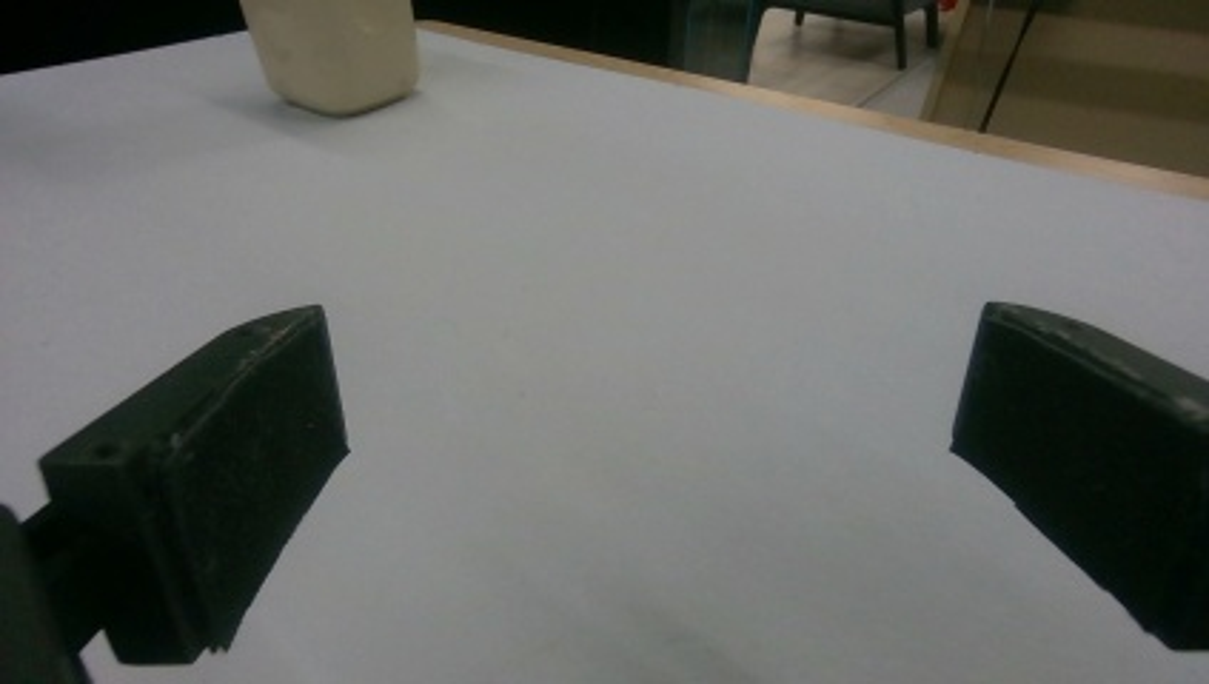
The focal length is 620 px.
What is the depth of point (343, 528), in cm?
16.1
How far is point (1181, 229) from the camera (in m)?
0.28
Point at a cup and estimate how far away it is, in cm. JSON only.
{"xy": [332, 52], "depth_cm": 36.5}
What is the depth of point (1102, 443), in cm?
6.9
